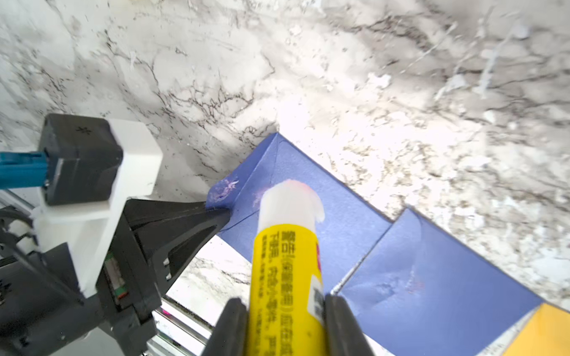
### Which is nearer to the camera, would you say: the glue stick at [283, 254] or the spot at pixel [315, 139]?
The glue stick at [283, 254].

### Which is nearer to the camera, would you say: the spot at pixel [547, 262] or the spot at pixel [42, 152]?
The spot at pixel [42, 152].

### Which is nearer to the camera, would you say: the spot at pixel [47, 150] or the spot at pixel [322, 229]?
The spot at pixel [47, 150].

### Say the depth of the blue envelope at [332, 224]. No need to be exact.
237 millimetres.

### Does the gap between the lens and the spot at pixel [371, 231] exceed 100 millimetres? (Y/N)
Y.

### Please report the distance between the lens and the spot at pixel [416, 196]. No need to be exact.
212 millimetres.

